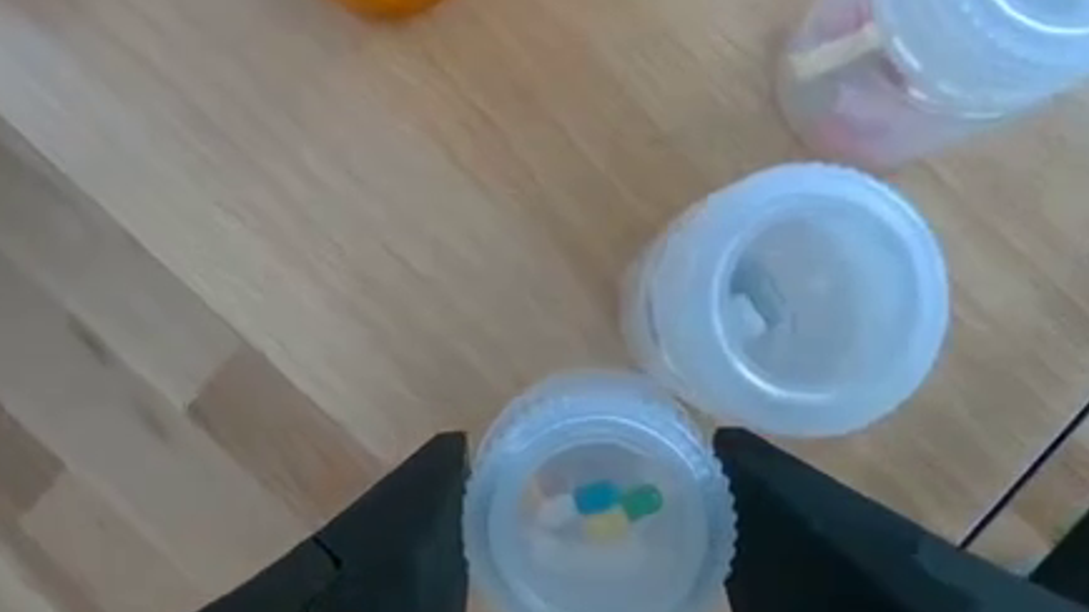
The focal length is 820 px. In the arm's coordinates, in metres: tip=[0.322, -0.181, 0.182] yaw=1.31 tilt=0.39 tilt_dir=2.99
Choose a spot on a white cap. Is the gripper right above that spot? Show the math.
White cap: pixel (598, 512)
Where the gripper would land: (601, 463)
Gap right in the picture ≈ -0.001 m
Gap up in the picture ≈ -0.004 m
Picture right, in the arm's axes = (cos(yaw), sin(yaw)) = (cos(1.31), sin(1.31)) = (0.258, 0.966)
Picture up, in the arm's axes = (-sin(yaw), cos(yaw)) = (-0.966, 0.258)
Move = gap right × picture right + gap up × picture up = -0.001 × (0.258, 0.966) + (-0.004) × (-0.966, 0.258) = (0.004, -0.002) m
New position = tip + move = (0.322, -0.181) + (0.004, -0.002) = (0.326, -0.183) m
Length of the move = √(0.004² + (-0.002)²) = 0.004 m
Lined up (within 0.02 m)? 0.004 < 0.02, so yes
